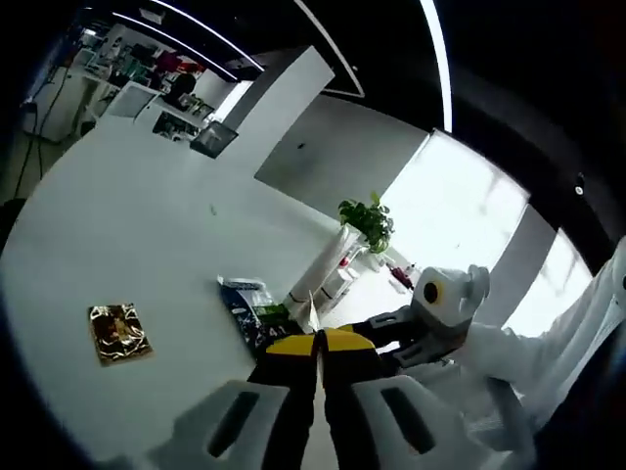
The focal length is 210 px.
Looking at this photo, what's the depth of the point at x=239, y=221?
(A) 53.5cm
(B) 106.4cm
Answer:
(A) 53.5cm
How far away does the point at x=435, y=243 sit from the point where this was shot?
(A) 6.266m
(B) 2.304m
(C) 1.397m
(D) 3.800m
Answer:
(B) 2.304m
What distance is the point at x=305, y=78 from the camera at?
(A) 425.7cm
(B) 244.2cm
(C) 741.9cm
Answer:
(B) 244.2cm
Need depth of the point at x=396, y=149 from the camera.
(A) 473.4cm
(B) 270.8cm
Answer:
(B) 270.8cm
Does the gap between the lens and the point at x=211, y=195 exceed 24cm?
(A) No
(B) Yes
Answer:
(B) Yes
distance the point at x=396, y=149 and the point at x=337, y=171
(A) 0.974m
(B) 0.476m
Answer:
(A) 0.974m
